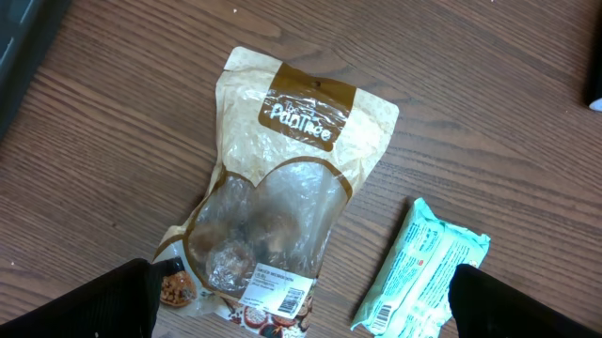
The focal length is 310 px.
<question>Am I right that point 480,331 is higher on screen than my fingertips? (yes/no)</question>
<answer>no</answer>
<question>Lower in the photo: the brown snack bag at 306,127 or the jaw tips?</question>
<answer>the jaw tips</answer>
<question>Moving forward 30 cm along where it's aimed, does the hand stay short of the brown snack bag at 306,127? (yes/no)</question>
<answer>no</answer>
